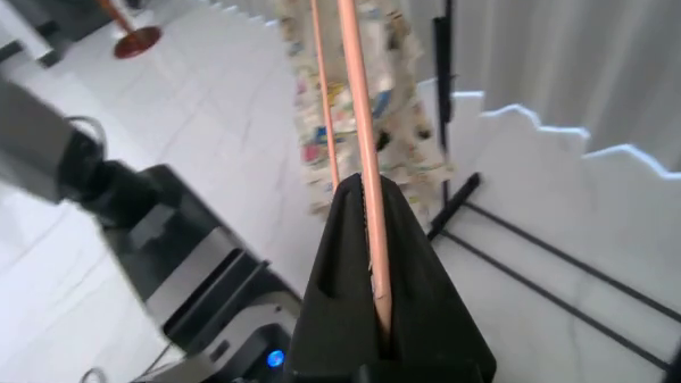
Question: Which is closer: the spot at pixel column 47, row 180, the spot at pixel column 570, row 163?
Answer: the spot at pixel column 47, row 180

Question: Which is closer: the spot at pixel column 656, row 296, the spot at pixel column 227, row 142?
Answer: the spot at pixel column 656, row 296

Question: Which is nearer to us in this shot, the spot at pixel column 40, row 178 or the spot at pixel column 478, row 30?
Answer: the spot at pixel column 40, row 178

